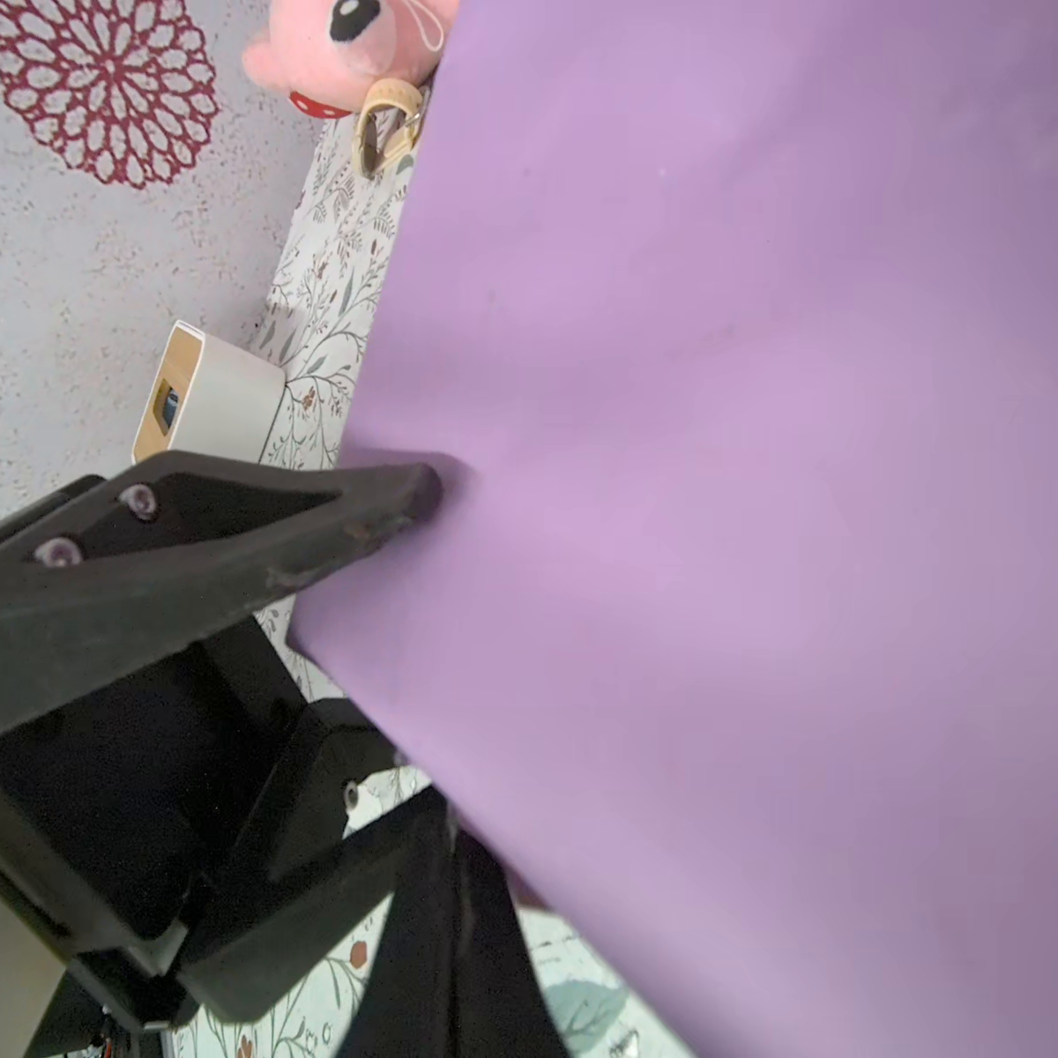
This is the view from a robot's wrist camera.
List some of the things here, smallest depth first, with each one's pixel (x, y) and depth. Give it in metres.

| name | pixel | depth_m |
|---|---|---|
| pink plush toy | [327, 55] | 0.309 |
| beige tape roll | [387, 94] | 0.321 |
| white box | [209, 395] | 0.397 |

